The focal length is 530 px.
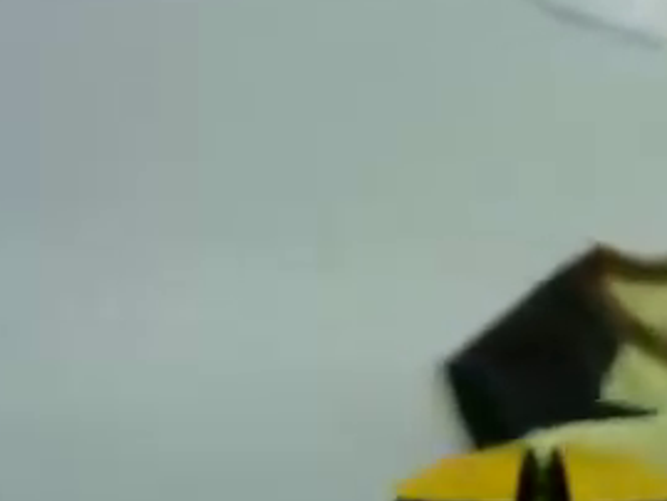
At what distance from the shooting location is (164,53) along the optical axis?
25.7cm

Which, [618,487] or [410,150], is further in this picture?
[410,150]

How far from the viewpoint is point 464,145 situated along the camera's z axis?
10.72 inches

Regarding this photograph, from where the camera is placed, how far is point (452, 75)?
29.6 centimetres

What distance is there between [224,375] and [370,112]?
0.493ft

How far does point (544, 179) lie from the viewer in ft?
0.90

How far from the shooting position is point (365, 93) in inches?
10.79

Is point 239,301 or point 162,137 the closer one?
point 239,301

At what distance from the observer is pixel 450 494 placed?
0.297ft

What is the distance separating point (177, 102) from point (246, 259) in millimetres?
88

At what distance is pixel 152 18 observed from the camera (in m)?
0.27

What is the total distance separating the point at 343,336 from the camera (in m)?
0.21

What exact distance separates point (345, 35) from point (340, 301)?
0.523ft

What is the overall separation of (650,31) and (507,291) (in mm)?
343

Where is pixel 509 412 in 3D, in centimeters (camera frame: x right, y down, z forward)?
(6.9, 6.8, 20.1)

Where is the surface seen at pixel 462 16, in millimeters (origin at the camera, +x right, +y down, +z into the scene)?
(79, -159, 326)

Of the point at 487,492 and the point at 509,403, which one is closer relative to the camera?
the point at 487,492

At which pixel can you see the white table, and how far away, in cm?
(167, 192), 22.4 cm
